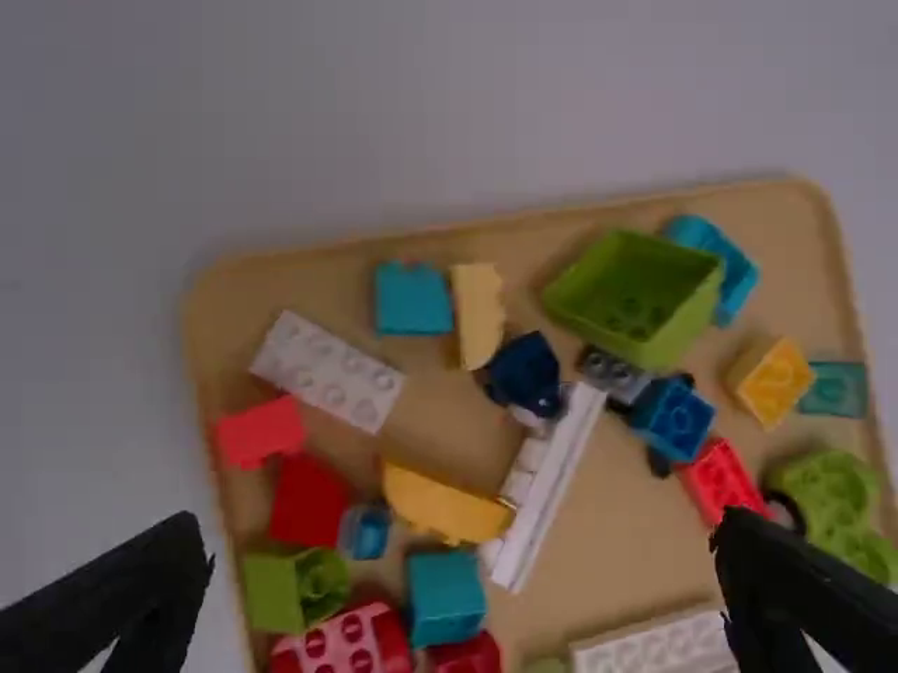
Find the true width of the curved yellow block near <446, 506>. -> 0.022 metres
Given the small yellow block near <771, 380> and the dark blue block near <526, 376>, return the one farther from the camera. -> The small yellow block
Please work out how wide the pale yellow block near <477, 313> is. -> 0.024 metres
Compute the real length of the pale yellow block near <477, 313>. -> 0.046 metres
Tell me how long the curved yellow block near <446, 506> is, end to end. -> 0.059 metres
What's the distance from my viewpoint to the pale yellow block near <477, 313>? -> 0.253 metres
How far away from the viewer does the curved yellow block near <446, 506> sit? -> 0.239 metres
